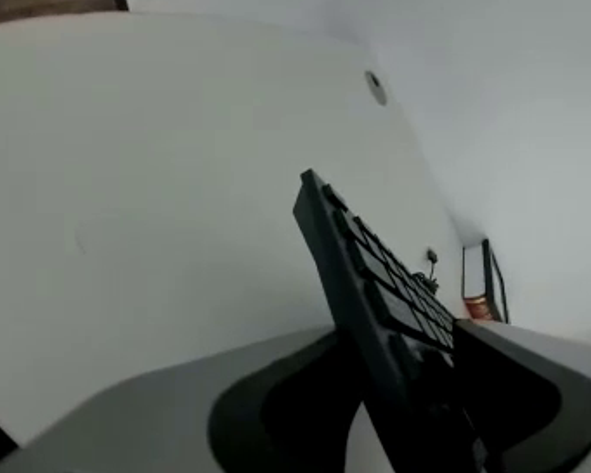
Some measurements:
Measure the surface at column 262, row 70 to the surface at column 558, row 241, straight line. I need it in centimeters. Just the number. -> 68.0
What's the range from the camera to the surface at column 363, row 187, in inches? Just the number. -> 10.9
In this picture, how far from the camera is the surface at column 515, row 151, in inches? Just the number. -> 14.4
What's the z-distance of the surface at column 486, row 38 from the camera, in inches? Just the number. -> 11.4
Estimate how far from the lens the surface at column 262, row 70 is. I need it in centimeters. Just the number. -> 20.6
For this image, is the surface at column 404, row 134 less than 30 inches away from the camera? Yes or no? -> yes
